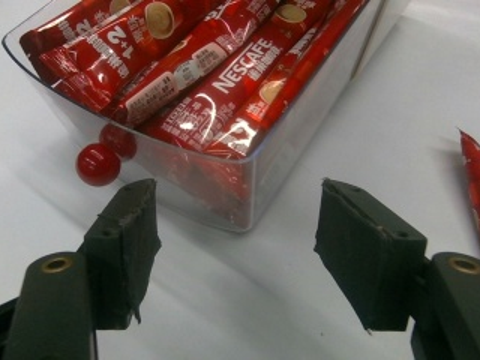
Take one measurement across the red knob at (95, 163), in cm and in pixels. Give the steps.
Real size ≈ 1.6 cm
Edges: (82, 150), (113, 180)
Size in pixels = √((113 − 82)² + (180 − 150)²) = 43 px
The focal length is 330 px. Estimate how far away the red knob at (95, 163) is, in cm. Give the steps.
Depth = focal length × real size ÷ size in pixels = 330 × 1.6 ÷ 43 = 12.3 cm
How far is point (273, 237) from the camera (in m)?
0.15
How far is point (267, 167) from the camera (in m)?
0.12
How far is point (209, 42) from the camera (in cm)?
14.2
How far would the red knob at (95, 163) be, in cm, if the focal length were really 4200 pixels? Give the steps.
Depth = focal length × real size ÷ size in pixels = 4200 × 1.6 ÷ 43 = 156.3 cm
